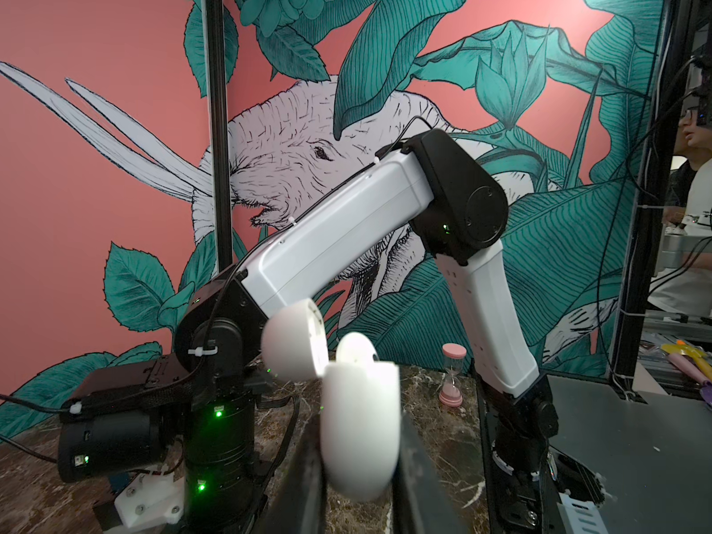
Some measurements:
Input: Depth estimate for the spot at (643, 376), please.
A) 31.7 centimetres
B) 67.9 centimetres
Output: B
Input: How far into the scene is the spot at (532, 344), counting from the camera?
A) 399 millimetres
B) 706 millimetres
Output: B
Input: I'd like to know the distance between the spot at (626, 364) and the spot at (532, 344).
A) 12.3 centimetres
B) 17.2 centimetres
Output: B
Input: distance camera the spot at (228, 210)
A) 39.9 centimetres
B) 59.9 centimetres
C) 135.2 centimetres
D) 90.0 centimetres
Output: D
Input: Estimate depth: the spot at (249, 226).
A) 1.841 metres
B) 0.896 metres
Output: B
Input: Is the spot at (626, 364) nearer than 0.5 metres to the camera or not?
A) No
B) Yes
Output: A
